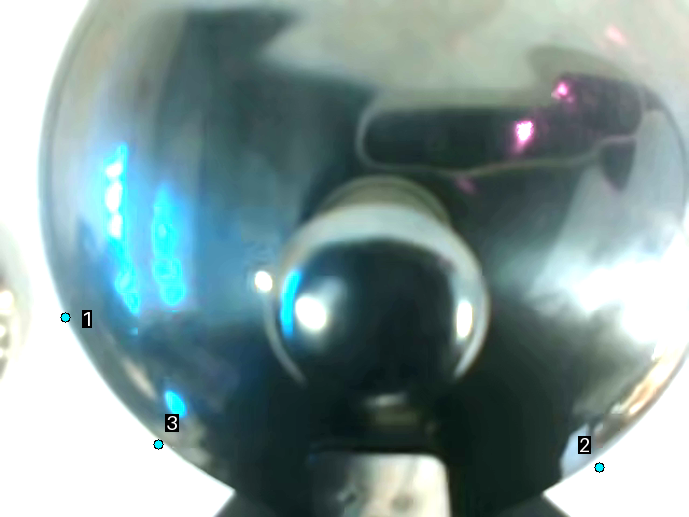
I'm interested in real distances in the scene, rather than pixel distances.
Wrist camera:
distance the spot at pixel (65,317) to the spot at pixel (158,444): 5.6 centimetres
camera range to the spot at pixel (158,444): 22.8 centimetres
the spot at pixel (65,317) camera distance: 20.7 centimetres
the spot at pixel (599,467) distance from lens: 23.3 centimetres
